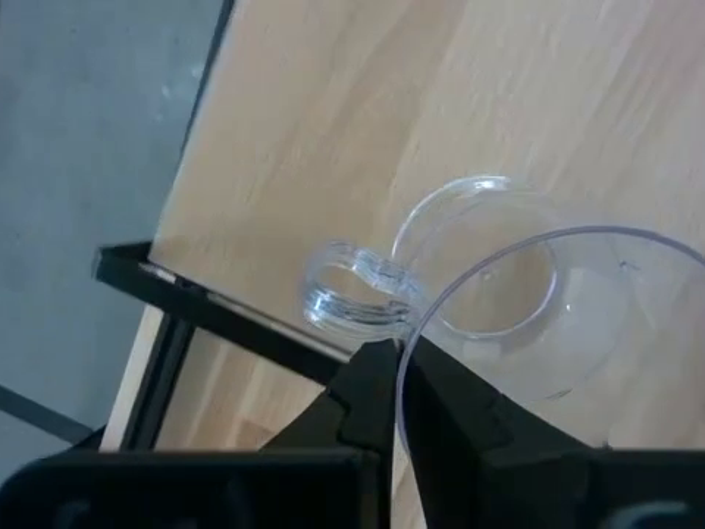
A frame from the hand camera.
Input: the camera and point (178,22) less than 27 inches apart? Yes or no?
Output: no
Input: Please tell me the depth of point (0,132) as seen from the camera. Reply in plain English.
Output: 45.0 inches from the camera.
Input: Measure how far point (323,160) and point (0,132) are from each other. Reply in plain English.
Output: 51.6 inches or so.
